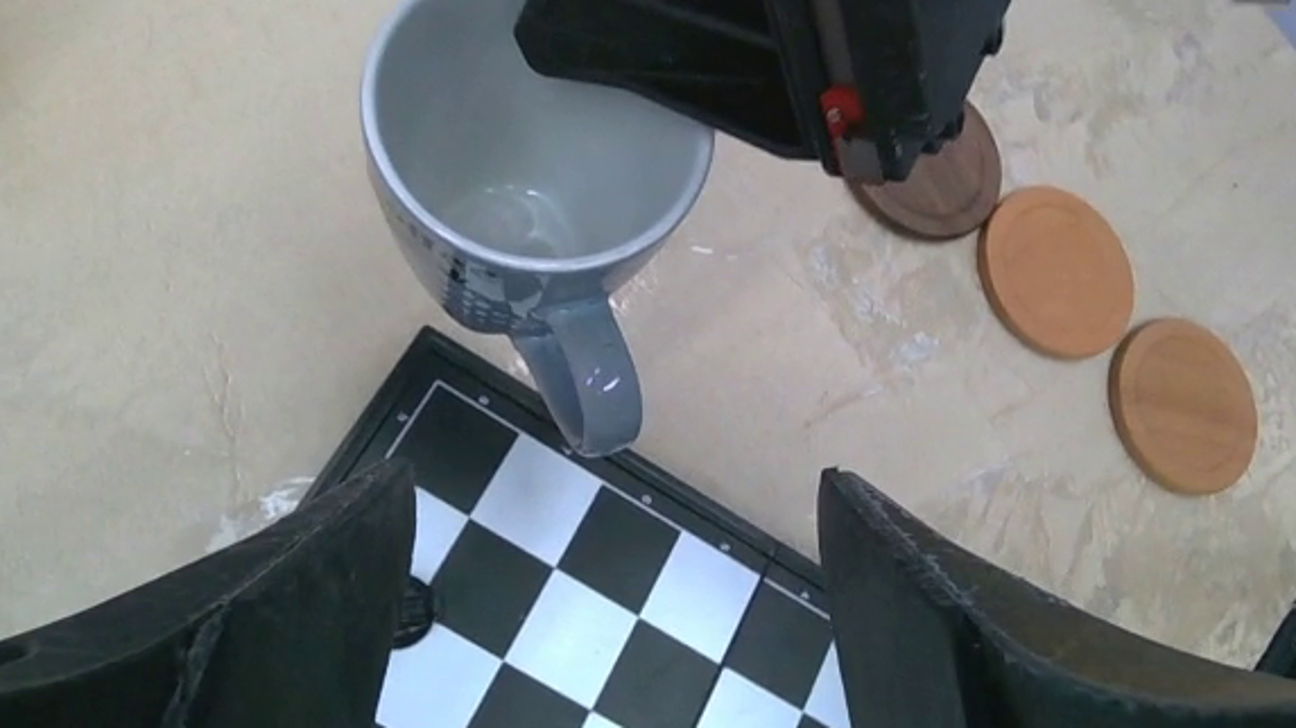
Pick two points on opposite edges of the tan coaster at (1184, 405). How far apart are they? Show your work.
Actual span ≈ 8.8 cm
Opposite edges: (1155, 321), (1211, 491)
Apparent span = √((1211 − 1155)² + (491 − 321)²) = 179 px
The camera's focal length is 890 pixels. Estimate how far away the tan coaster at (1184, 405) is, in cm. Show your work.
Depth = focal length × actual span ÷ apparent span = 890 × 8.8 ÷ 179 = 43.8 cm
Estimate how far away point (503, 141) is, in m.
0.219
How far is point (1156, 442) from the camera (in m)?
0.431
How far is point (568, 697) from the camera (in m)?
0.305
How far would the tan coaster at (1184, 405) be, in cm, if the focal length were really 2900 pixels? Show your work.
Depth = focal length × actual span ÷ apparent span = 2900 × 8.8 ÷ 179 = 142.6 cm
